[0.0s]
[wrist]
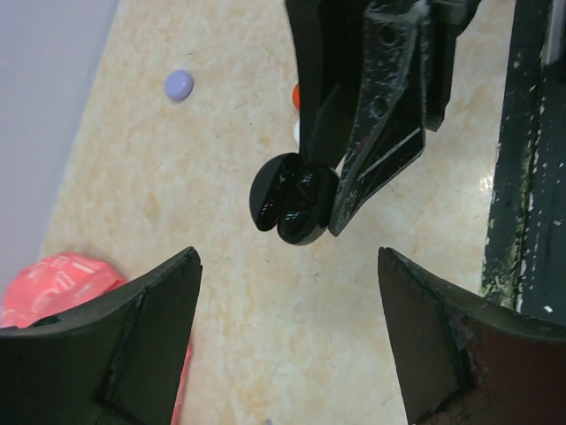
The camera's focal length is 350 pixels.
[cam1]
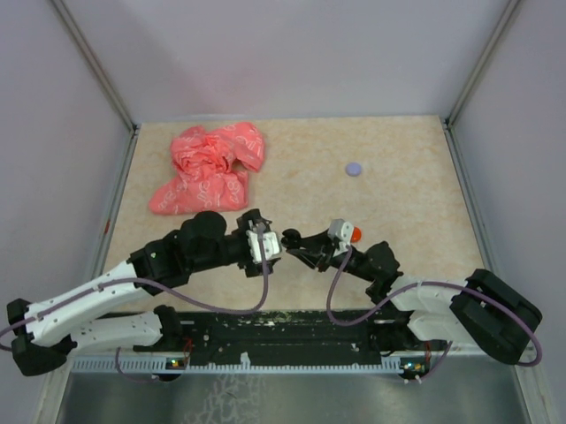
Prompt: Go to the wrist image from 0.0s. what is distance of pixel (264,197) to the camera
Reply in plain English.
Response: By my estimate, pixel (264,197) is 7.3 inches from the camera.

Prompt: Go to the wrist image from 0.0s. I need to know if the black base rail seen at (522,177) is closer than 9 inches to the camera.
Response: No.

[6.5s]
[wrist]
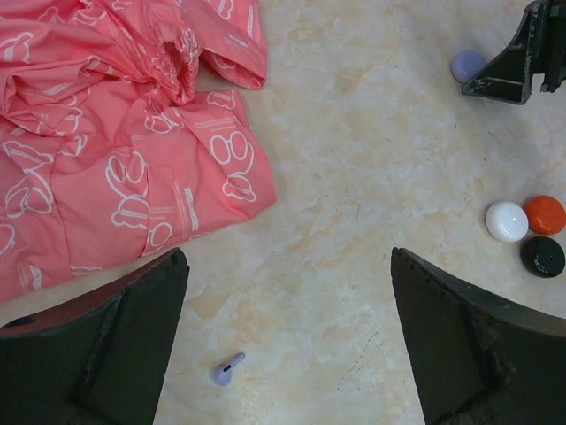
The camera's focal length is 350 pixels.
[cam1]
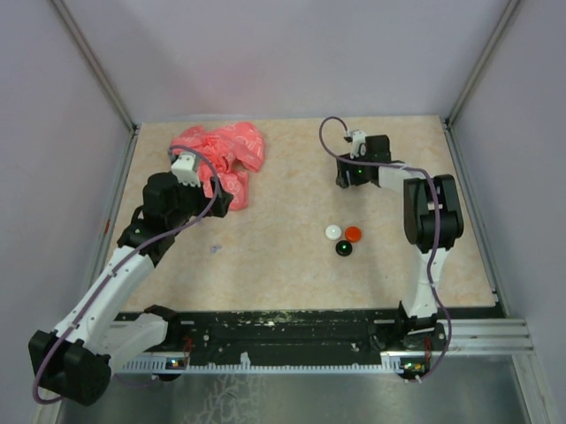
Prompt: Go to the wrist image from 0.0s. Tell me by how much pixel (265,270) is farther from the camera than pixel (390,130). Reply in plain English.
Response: The front-to-back separation from pixel (390,130) back to pixel (265,270) is 9.2 inches.

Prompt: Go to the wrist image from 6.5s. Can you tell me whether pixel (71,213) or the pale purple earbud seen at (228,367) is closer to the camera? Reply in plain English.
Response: For pixel (71,213) versus the pale purple earbud seen at (228,367), closer to the camera is pixel (71,213).

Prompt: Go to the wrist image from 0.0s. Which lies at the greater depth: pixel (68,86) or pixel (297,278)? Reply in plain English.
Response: When pixel (68,86) and pixel (297,278) are compared by camera distance, the farther is pixel (68,86).

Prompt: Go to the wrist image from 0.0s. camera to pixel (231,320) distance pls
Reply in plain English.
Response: By my estimate, pixel (231,320) is 17.0 inches from the camera.

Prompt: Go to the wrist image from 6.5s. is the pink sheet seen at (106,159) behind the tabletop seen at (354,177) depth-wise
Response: No.

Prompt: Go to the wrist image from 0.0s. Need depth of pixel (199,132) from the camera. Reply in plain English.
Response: The image puts pixel (199,132) at a depth of 20.7 inches.

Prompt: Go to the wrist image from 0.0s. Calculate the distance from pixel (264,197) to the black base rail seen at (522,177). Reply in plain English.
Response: From pixel (264,197) to the black base rail seen at (522,177) it is 11.6 inches.

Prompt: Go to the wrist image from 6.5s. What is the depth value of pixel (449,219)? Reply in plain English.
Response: Looking through the camera, pixel (449,219) is about 15.9 inches away.

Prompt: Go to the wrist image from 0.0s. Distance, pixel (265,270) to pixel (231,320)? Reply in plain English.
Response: From pixel (265,270) to pixel (231,320) it is 3.0 inches.

